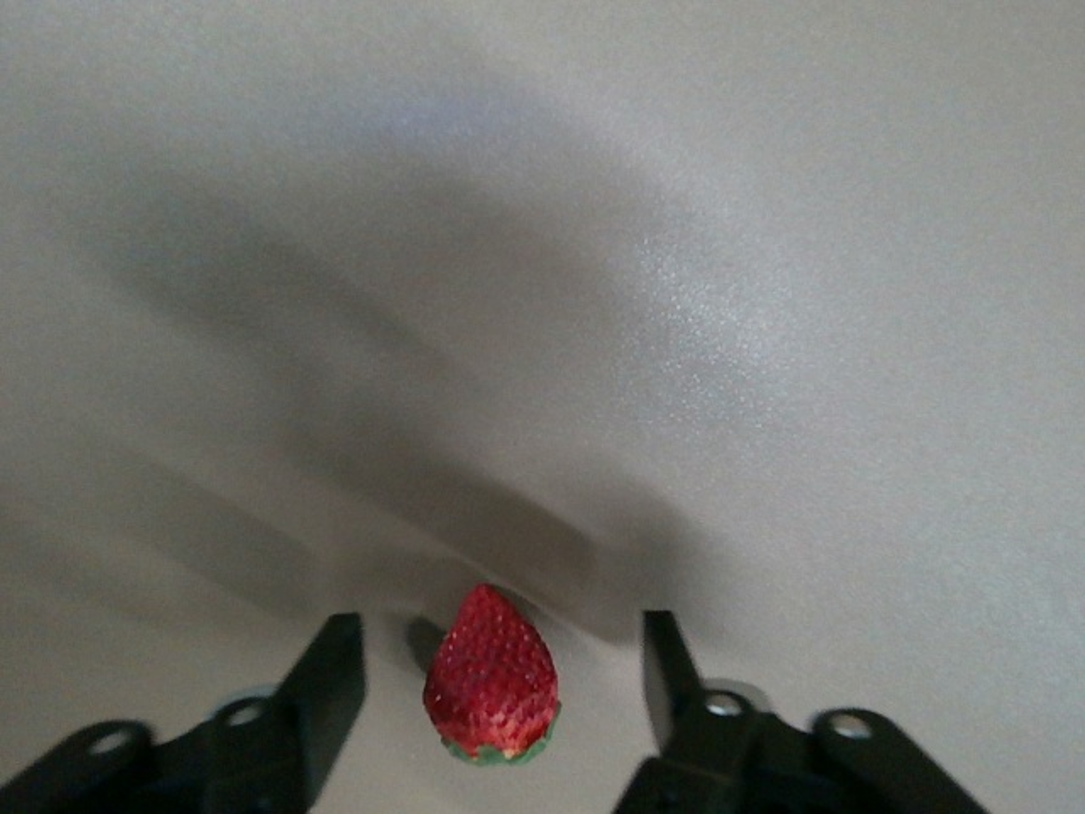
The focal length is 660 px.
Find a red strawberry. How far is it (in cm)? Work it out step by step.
Position in the image: (492, 682)
Edges: (461, 757), (528, 622)
Size in the image = √((528 − 461)² + (757 − 622)²) = 151 px
True size ≈ 3.0 cm
Depth = focal length × true size / size in the image = 660 × 3.0 / 151 = 13.1 cm
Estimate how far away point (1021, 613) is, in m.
0.162
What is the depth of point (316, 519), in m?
0.152
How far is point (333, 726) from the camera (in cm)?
13.5
